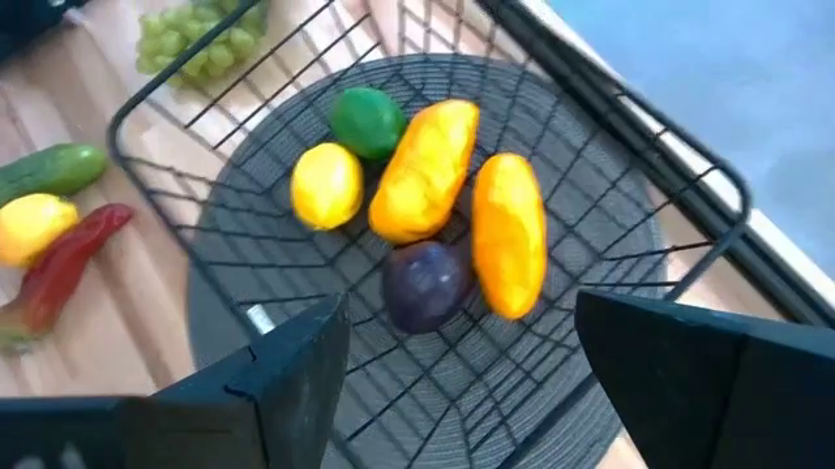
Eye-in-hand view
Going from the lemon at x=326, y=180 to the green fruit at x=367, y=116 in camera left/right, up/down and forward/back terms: 1 inch right, 2 inches up and 0 inches forward.
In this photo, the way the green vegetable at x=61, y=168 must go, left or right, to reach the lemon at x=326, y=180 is right.
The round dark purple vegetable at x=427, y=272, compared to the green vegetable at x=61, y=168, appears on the right side in the image.
